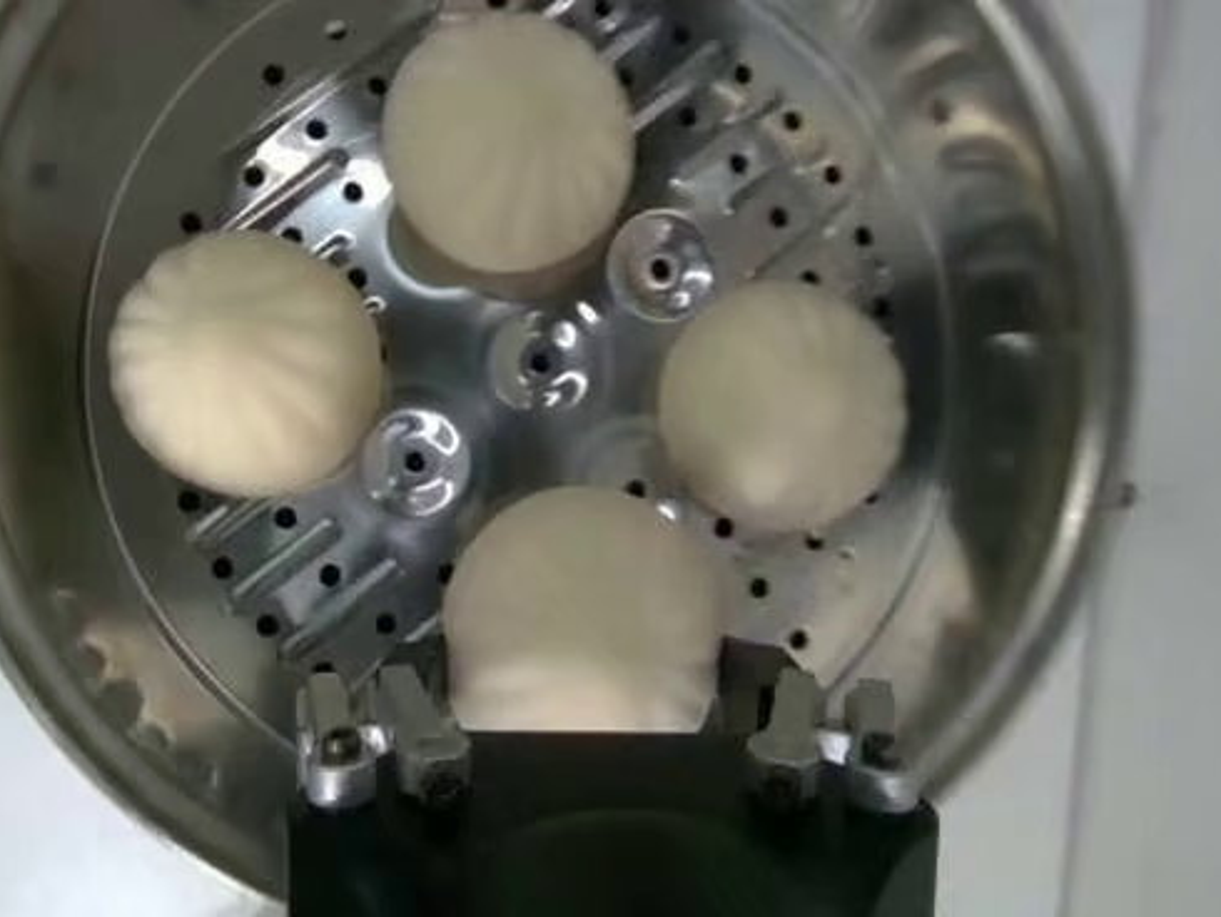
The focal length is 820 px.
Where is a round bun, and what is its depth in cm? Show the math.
Location: (245, 342)
Edges: (142, 280), (349, 452)
Span in pixels = sqrt((349 - 142)^2 + (452 - 280)^2) = 269 px
Real span ≈ 7.2 cm
Distance = focal length * real span / span in pixels = 820 * 7.2 / 269 = 21.9 cm
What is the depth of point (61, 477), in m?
0.232
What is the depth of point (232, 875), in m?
0.185
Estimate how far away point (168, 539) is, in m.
0.253
